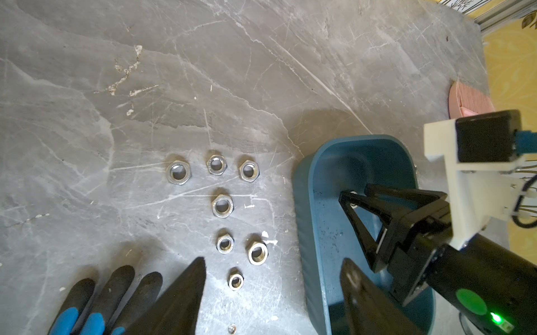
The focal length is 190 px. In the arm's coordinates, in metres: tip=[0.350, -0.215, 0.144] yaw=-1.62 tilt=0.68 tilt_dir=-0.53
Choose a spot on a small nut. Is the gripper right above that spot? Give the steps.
Small nut: at (222, 203)
Where the gripper would land: (229, 221)
Gap right in the image ≈ -0.008 m
Gap up in the image ≈ 0.021 m
Image right, in the arm's axes = (cos(yaw), sin(yaw)) = (cos(-1.62), sin(-1.62)) = (-0.049, -0.999)
Image up, in the arm's axes = (-sin(yaw), cos(yaw)) = (0.999, -0.049)
Move = gap right × image right + gap up × image up = -0.008 × (-0.049, -0.999) + 0.021 × (0.999, -0.049) = (0.021, 0.007) m
Target = tip + move = (0.350, -0.215) + (0.021, 0.007) = (0.371, -0.208) m
Distance to move = √(0.021² + 0.007²) = 0.022 m
Lined up (within 0.02 m)? 0.022 ≥ 0.02, so no
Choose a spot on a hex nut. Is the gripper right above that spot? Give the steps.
Hex nut: at (258, 253)
Where the gripper would land: (229, 221)
Gap right in the image ≈ 0.037 m
Gap up in the image ≈ -0.038 m
Image right, in the arm's axes = (cos(yaw), sin(yaw)) = (cos(-1.62), sin(-1.62)) = (-0.049, -0.999)
Image up, in the arm's axes = (-sin(yaw), cos(yaw)) = (0.999, -0.049)
Move = gap right × image right + gap up × image up = 0.037 × (-0.049, -0.999) + (-0.038) × (0.999, -0.049) = (-0.040, -0.035) m
Target = tip + move = (0.350, -0.215) + (-0.040, -0.035) = (0.310, -0.250) m
Distance to move = √((-0.040)² + (-0.035)²) = 0.053 m
Lined up (within 0.02 m)? 0.053 ≥ 0.02, so no
